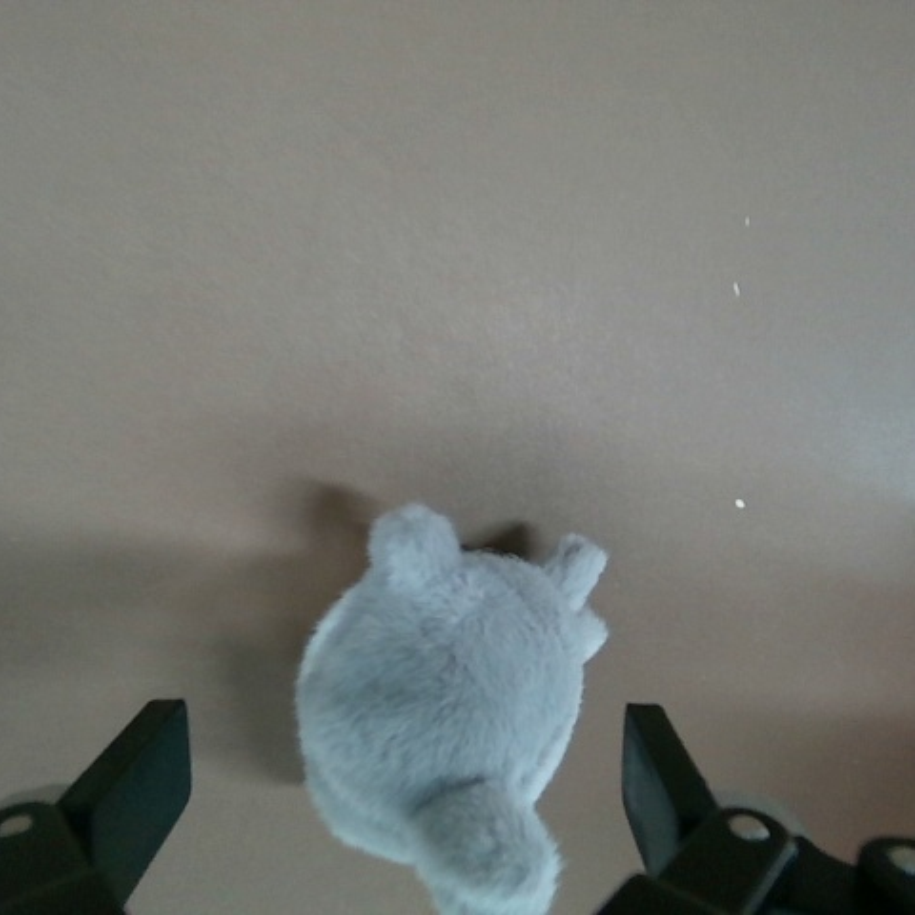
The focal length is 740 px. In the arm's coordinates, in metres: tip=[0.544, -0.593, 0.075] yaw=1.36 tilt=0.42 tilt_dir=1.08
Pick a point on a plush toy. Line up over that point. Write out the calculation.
Plush toy: pixel (439, 677)
Going straight down, the gripper lands at: (380, 706)
Offset right in the picture ≈ 0.015 m
Offset up in the picture ≈ 0.005 m
Picture right, in the arm's axes = (cos(yaw), sin(yaw)) = (cos(1.36), sin(1.36)) = (0.209, 0.978)
Picture up, in the arm's axes = (-sin(yaw), cos(yaw)) = (-0.978, 0.209)
Move = offset right × picture right + offset up × picture up = 0.015 × (0.209, 0.978) + 0.005 × (-0.978, 0.209) = (-0.002, 0.016) m
Goal = tip + move = (0.544, -0.593) + (-0.002, 0.016) = (0.542, -0.577) m
Length of the move = √((-0.002)² + 0.016²) = 0.016 m
Lined up already (within 0.02 m)? 0.016 < 0.02, so yes
